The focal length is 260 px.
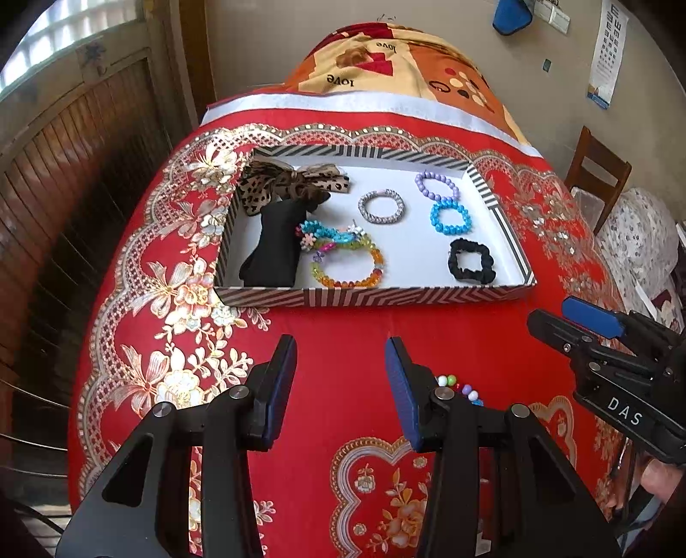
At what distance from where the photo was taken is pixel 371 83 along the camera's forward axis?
1.271ft

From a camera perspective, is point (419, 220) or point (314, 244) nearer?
point (314, 244)

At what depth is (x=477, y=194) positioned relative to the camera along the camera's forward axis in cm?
33.6

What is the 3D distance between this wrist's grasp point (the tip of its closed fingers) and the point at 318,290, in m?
0.085

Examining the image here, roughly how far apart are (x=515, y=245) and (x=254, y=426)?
32.3 centimetres

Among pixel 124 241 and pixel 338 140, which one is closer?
pixel 124 241

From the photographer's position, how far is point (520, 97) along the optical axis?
0.549 meters

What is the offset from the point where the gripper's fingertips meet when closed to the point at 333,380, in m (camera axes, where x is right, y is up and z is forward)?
(-0.004, -0.047, 0.077)

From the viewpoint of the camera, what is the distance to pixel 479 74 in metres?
0.484

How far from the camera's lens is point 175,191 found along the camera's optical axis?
1.044 ft

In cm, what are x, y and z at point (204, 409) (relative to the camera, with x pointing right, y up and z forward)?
(-4.6, -4.4, 7.4)

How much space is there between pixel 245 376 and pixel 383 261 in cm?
17.4

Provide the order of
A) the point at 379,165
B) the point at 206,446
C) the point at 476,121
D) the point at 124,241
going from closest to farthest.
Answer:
1. the point at 206,446
2. the point at 124,241
3. the point at 379,165
4. the point at 476,121

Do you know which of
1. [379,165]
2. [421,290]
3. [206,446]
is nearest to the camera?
[206,446]

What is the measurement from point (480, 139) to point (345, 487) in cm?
54.5

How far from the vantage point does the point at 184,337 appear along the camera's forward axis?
21.4 cm

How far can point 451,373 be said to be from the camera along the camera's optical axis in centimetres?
21.5

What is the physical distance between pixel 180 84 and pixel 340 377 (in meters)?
0.746

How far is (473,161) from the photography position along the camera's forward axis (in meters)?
0.386

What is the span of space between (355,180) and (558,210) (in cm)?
41.3

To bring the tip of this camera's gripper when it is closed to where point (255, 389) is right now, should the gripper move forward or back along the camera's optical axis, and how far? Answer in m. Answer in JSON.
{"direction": "back", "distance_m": 0.049}

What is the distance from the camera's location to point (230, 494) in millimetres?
41

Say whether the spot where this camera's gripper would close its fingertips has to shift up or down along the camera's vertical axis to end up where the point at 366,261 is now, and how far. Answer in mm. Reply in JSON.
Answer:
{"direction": "up", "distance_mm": 55}

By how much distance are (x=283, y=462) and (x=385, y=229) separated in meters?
0.257

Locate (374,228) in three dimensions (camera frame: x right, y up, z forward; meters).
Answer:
(0.041, 0.060, 0.296)

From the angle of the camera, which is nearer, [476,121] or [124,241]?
[124,241]

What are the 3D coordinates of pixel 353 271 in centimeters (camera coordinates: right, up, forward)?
(1.4, 1.0, 26.4)
